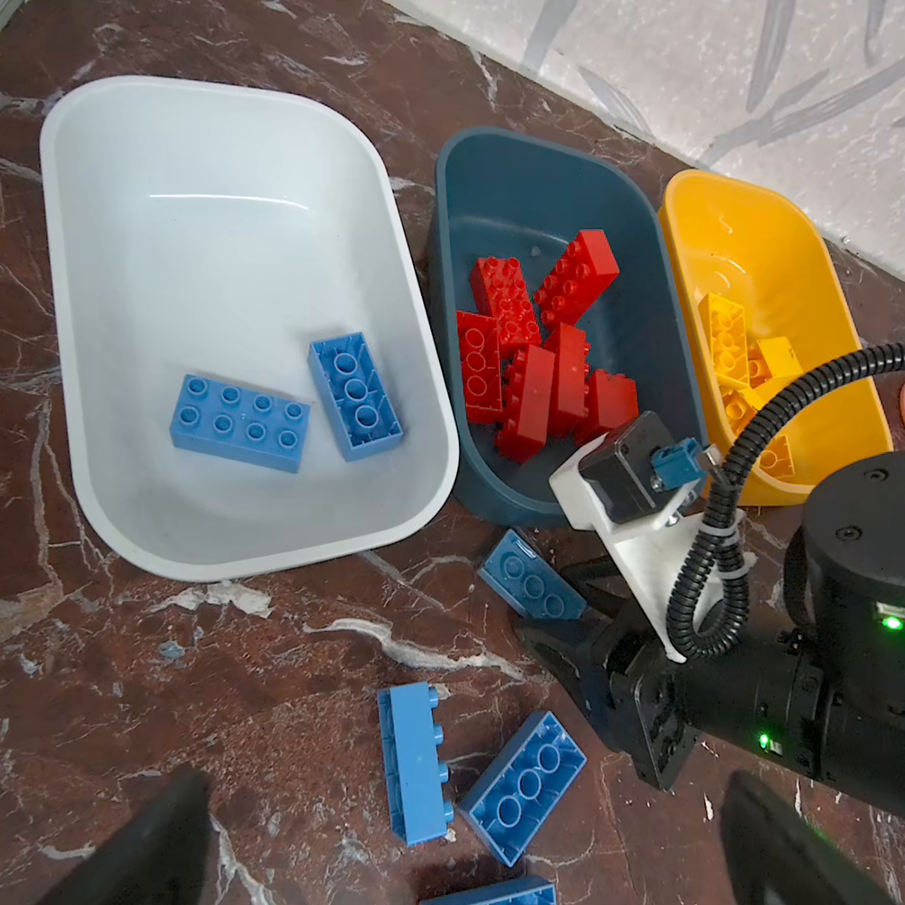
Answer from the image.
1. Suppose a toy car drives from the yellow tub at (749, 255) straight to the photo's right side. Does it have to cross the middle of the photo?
no
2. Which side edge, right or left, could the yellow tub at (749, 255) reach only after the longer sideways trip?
left
